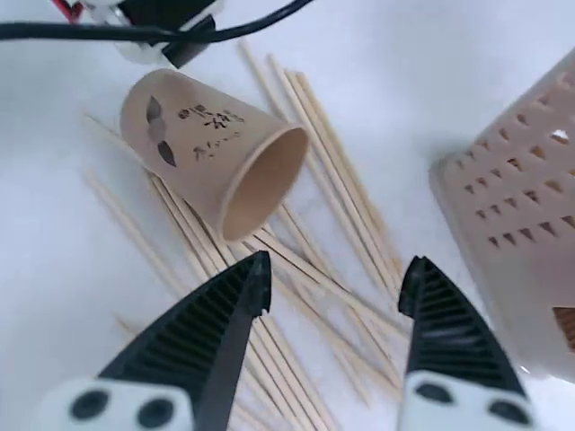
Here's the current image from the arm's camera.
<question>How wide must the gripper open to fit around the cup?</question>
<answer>5.5 centimetres</answer>
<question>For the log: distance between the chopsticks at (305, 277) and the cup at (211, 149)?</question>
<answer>10.5 centimetres</answer>
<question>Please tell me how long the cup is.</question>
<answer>9.9 centimetres</answer>
